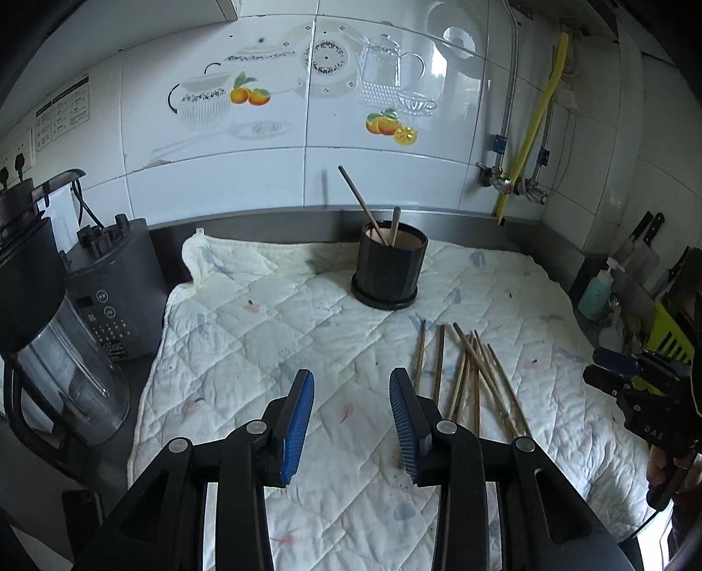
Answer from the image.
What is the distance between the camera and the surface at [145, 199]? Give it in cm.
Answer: Roughly 35 cm.
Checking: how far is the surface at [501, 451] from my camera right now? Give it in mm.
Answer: Roughly 66 mm.
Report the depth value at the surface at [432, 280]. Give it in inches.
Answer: Roughly 20 in.
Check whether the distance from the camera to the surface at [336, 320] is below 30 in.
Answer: Yes.
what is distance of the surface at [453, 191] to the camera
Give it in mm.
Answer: Roughly 511 mm.
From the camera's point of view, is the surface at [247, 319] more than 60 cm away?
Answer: No.
